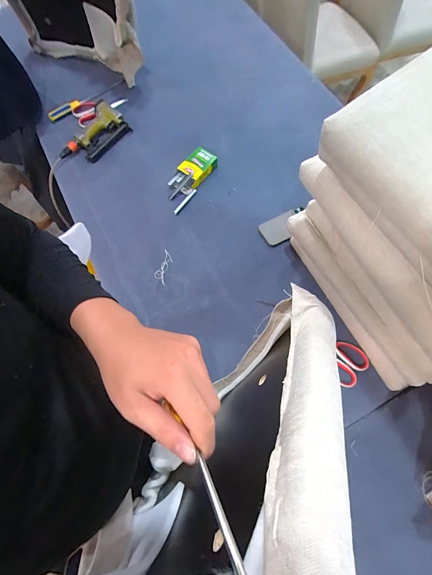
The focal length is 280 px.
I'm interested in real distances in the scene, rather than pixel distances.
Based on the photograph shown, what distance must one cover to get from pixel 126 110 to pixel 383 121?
1.05 m

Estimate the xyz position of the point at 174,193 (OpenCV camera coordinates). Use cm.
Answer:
(-13.1, -29.3, 86.7)

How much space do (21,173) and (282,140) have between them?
94.6cm

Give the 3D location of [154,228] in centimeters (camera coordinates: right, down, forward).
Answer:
(-18.6, -17.9, 83.5)

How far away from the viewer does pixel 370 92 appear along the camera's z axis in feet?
1.24

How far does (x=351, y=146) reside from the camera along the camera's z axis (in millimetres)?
370

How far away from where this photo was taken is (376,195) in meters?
0.39

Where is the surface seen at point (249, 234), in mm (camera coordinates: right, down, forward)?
(98, -155, 818)

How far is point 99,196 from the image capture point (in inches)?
34.90

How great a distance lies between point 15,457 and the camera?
25.8cm

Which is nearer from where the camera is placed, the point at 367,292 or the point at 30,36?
the point at 367,292

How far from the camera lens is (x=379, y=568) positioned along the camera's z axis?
1.732 ft

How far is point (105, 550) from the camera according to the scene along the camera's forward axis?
0.39 m

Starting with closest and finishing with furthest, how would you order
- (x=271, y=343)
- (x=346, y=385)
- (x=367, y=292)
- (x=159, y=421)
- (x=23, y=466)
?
(x=159, y=421), (x=23, y=466), (x=271, y=343), (x=367, y=292), (x=346, y=385)

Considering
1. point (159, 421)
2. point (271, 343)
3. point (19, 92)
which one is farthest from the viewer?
point (19, 92)

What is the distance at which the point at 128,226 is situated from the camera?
0.86m

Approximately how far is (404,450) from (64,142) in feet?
4.36

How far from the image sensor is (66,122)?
3.213ft

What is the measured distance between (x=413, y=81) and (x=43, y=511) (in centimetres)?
65.9

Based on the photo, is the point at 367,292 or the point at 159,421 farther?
the point at 367,292

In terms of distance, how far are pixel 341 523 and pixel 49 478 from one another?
284 millimetres

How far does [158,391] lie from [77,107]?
3.778 ft

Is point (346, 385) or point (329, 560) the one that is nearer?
point (329, 560)
